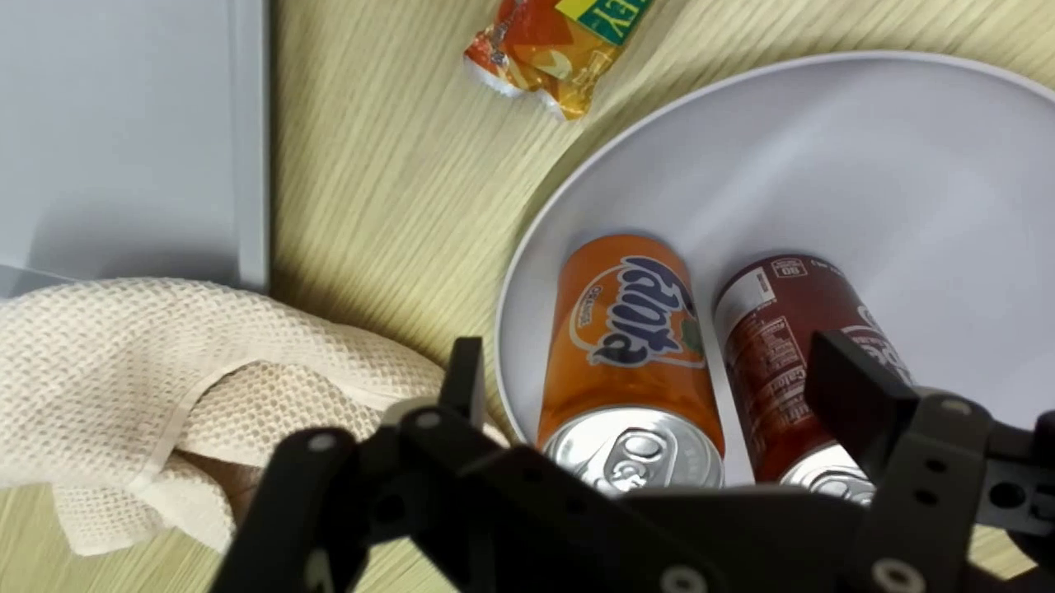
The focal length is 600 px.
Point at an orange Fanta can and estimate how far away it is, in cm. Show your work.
Position in the image: (630, 329)
Edges: (546, 370), (704, 357)
Size in the image = √((704 − 546)² + (370 − 357)²) = 159 px
True size ≈ 5.2 cm
Depth = focal length × true size ÷ size in the image = 600 × 5.2 ÷ 159 = 19.6 cm
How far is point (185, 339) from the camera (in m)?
0.263
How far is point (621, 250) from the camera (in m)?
0.235
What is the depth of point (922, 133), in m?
0.218
